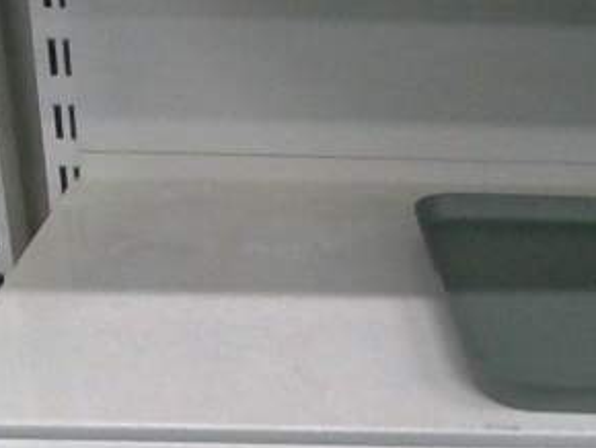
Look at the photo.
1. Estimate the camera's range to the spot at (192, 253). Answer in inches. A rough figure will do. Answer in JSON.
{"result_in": 22}
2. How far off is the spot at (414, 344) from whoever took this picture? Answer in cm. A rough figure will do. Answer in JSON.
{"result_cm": 45}
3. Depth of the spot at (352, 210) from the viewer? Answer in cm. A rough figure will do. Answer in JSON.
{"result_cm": 63}
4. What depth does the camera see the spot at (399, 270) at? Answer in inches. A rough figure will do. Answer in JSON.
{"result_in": 21}
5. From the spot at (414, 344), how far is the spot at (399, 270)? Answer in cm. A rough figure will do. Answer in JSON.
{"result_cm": 10}
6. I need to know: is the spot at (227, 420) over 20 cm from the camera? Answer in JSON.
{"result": true}
